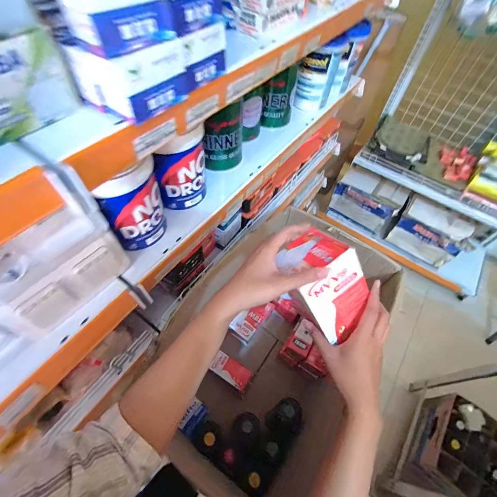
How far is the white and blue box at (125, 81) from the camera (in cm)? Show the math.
Edge pixels: (77, 86), (186, 79)
True size ≈ 10.3 cm
Size in the image = √((186 − 77)² + (86 − 79)²) = 109 px
Focal length ≈ 270 px
Distance = focal length × true size ÷ size in the image = 270 × 10.3 ÷ 109 = 25.5 cm
